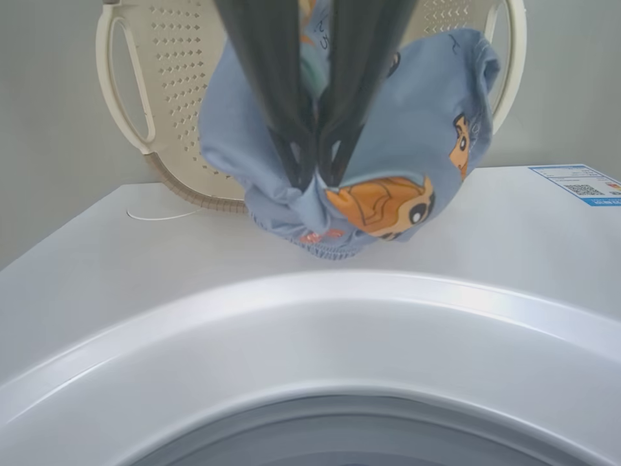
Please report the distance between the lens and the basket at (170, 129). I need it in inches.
around 10.8 inches
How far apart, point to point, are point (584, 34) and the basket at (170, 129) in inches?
around 15.8 inches
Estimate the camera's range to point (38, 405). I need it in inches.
around 5.5 inches
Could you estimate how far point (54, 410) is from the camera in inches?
around 5.5 inches
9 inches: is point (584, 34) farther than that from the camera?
yes
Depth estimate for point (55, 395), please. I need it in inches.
around 5.7 inches
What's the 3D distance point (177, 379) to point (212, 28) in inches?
around 12.0 inches
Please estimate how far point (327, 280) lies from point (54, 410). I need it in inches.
around 5.9 inches
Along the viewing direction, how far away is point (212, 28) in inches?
around 11.8 inches
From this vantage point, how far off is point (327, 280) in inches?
around 7.6 inches
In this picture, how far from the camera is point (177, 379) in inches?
around 6.0 inches
